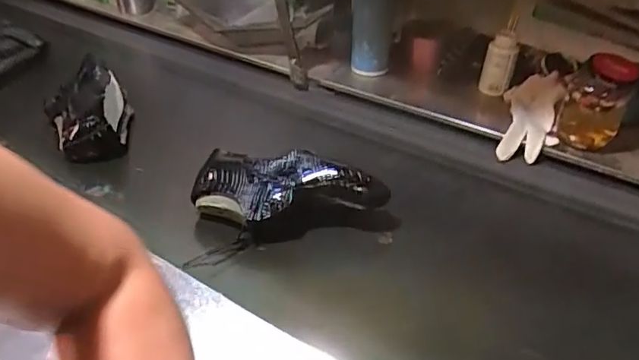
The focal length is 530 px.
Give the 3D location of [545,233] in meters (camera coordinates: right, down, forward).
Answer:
(0.301, 0.071, 0.699)

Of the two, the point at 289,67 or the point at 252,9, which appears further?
the point at 252,9

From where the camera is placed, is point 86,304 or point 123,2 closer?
point 86,304

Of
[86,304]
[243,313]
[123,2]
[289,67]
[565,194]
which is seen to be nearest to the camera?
[86,304]

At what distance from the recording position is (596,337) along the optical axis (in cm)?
60.7

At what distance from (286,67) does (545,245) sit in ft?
1.759

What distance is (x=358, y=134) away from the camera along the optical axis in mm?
881

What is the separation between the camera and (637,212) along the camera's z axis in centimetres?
71.9

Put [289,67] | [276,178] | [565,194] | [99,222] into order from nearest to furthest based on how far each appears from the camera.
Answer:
1. [99,222]
2. [276,178]
3. [565,194]
4. [289,67]

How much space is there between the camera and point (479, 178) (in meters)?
0.795

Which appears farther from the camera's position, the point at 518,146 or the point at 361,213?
the point at 518,146

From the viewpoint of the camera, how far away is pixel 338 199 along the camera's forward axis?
0.672m

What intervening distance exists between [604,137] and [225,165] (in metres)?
0.568

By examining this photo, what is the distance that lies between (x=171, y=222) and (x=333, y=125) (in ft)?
1.876

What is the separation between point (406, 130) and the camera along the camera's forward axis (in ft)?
2.830

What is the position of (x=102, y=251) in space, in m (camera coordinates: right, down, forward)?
(-0.129, 0.042, 0.316)

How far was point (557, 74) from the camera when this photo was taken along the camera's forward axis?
2.864 feet

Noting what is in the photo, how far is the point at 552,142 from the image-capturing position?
0.805 metres

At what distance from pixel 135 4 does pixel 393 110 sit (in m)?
0.624

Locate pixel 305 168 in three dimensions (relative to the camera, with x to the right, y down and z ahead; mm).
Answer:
(-18, -14, 665)

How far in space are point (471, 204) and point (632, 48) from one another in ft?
1.260

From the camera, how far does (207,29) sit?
3.397 feet

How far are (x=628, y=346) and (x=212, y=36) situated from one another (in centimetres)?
83.5
